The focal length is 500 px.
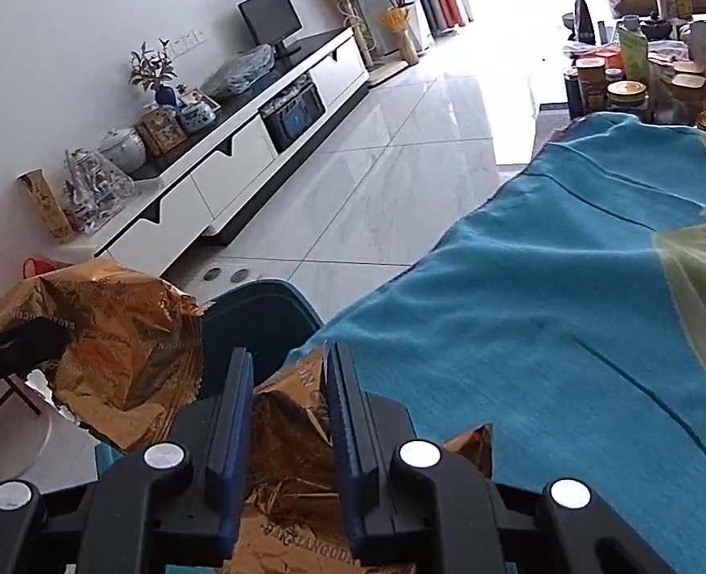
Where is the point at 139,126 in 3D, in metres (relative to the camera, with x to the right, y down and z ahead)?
(-0.858, -0.646, 1.810)

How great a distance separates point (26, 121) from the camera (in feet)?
4.804

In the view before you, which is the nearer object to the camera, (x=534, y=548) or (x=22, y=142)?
(x=534, y=548)

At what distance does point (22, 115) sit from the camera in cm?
144.7

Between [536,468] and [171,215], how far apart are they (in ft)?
5.638

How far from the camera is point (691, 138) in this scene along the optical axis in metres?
0.287

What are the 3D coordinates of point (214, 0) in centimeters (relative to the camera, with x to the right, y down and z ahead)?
(-68.9, -148.4, 219.9)

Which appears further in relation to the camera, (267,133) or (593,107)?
(267,133)

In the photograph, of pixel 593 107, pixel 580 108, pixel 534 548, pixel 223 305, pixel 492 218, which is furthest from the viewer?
pixel 580 108

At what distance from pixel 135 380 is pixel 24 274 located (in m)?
1.642

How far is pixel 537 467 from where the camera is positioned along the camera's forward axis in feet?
0.598

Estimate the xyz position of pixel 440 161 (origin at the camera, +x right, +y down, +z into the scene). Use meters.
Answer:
(0.364, -0.501, 1.959)

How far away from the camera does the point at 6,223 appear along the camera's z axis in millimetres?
1449

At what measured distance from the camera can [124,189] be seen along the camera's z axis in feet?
5.500

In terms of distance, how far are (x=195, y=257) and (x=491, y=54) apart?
216.0 cm

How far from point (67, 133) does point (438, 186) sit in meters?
1.443

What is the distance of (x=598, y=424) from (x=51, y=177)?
191.3cm

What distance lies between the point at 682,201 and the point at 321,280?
4.493 feet

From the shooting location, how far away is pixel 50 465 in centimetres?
126.5

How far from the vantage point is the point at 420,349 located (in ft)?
0.820

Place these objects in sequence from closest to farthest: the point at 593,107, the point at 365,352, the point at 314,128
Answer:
1. the point at 365,352
2. the point at 593,107
3. the point at 314,128

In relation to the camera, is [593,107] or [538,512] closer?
[538,512]

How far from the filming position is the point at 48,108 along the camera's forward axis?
1537 millimetres
